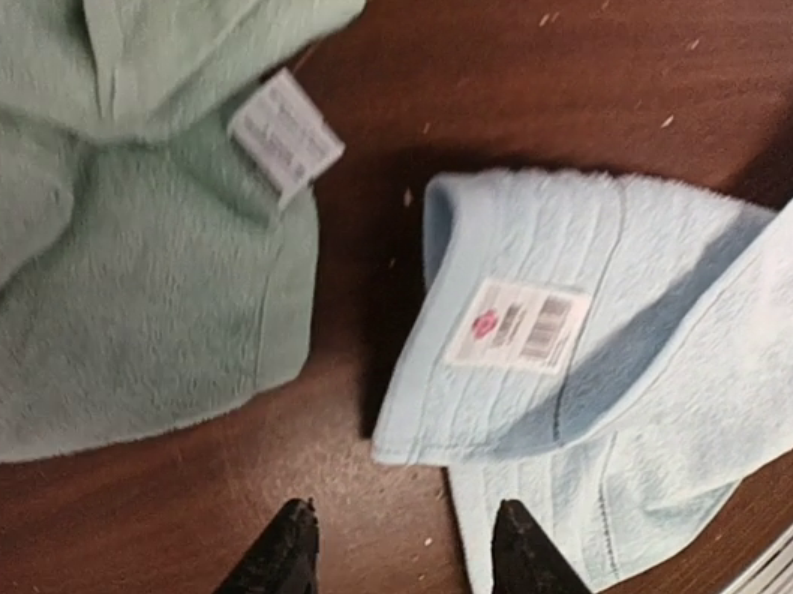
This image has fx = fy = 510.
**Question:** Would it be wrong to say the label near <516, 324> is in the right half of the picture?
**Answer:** no

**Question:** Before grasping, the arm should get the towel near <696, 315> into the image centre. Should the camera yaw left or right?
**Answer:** right

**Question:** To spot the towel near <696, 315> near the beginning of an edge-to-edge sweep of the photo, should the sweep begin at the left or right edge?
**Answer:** right

